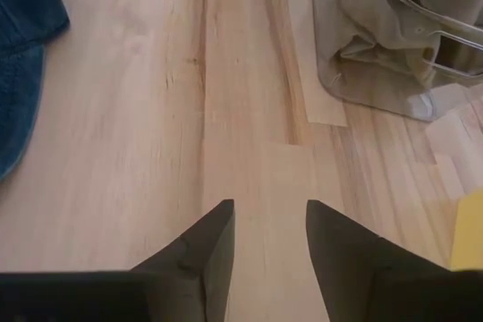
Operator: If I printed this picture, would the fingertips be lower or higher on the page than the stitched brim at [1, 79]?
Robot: Lower
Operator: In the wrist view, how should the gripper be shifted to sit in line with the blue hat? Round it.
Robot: Left 17 cm, up 7 cm
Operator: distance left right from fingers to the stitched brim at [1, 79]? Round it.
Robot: Left 17 cm
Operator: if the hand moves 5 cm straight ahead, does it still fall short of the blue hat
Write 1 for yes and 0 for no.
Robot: 1
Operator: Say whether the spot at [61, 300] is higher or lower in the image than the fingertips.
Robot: Lower
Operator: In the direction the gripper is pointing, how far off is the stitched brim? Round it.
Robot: 10 cm
